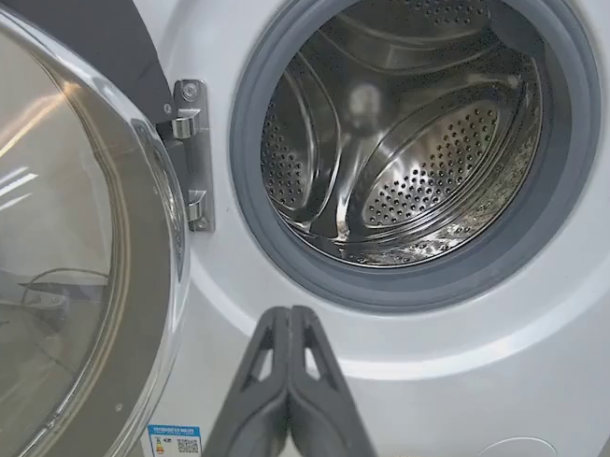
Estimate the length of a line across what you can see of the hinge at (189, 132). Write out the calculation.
True span ≈ 13.8 cm
Edges: (186, 79), (196, 230)
Span in the image = √((196 − 186)² + (230 − 79)²) = 151 px
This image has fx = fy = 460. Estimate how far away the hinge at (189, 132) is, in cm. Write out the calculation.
Distance from the camera = focal length × true span / span in the image = 460 × 13.8 / 151 = 42.0 cm
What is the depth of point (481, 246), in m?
0.498
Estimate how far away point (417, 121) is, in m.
0.762
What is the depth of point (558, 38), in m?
0.364
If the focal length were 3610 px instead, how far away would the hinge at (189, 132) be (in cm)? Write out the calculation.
Distance from the camera = focal length × true span / span in the image = 3610 × 13.8 / 151 = 329.9 cm
